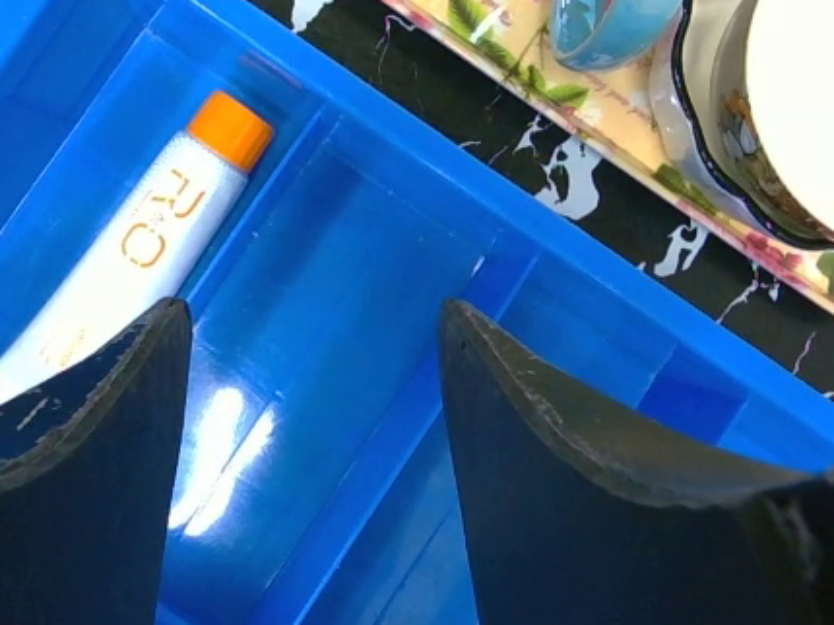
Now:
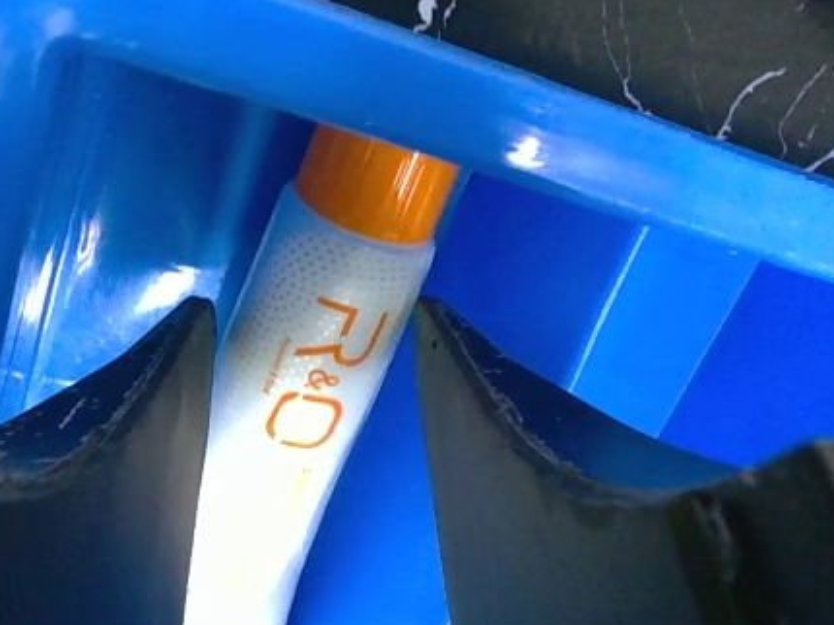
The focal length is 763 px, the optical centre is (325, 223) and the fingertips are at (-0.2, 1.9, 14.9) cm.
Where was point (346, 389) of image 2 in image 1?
[172, 231]
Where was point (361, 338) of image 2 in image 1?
[187, 200]
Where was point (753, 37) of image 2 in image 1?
[459, 118]
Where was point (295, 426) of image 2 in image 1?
[138, 248]
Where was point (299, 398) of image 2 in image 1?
[144, 228]
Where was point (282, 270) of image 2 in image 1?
[160, 158]
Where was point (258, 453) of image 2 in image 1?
[115, 264]
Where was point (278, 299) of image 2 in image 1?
[152, 172]
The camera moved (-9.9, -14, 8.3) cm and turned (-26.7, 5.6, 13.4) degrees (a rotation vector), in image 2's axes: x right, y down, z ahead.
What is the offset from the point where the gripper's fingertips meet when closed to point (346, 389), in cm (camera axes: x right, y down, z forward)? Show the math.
Same point in image 1: (172, 231)
Lens distortion: small
With the camera's turn undone = (172, 231) rotated by (26.7, -5.6, -13.4) degrees = (33, -100)
Disparity in y = -100 - 389 = -489 px
Pixels from centre = -100 - 223 = -323 px
Depth = (focal length · move down - pixels from centre · move ahead) / disparity = (763 · (-14) - (-323) · 8.3) / (-489) = (-10682 - (-2680.9)) / (-489) = -8001.1 / (-489) = 16.4 cm
Right of the camera = (x - centre x) · depth / focal length = (346 - 325) · 16.4 / 763 = 0.5 cm
Down from the camera = (y - centre y) · depth / focal length = (389 - 223) · 16.4 / 763 = 3.6 cm
Offset = (right, down, depth) - fingertips = (0.5, 3.6, 16.4) - (-0.2, 1.9, 14.9) = (0.7, 1.7, 1.5) cm
Would the fingertips close on that exact spot? no
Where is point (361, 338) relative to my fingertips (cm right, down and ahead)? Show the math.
Same point in image 1: (187, 200)
Lens distortion: small
With the camera's turn undone = (187, 200) rotated by (26.7, -5.6, -13.4) degrees = (37, -142)
Disparity in y = -142 - 338 = -480 px
Pixels from centre = -142 - 223 = -365 px
Depth = (focal length · move down - pixels from centre · move ahead) / disparity = (763 · (-14) - (-365) · 8.3) / (-480) = (-10682 - (-3029.5)) / (-480) = -7652.5 / (-480) = 15.9 cm
Right of the camera = (x - centre x) · depth / focal length = (361 - 325) · 15.9 / 763 = 0.8 cm
Down from the camera = (y - centre y) · depth / focal length = (338 - 223) · 15.9 / 763 = 2.4 cm
Offset = (right, down, depth) - fingertips = (0.8, 2.4, 15.9) - (-0.2, 1.9, 14.9) = (1.0, 0.5, 1.0) cm
Would the fingertips close on that exact spot? maybe
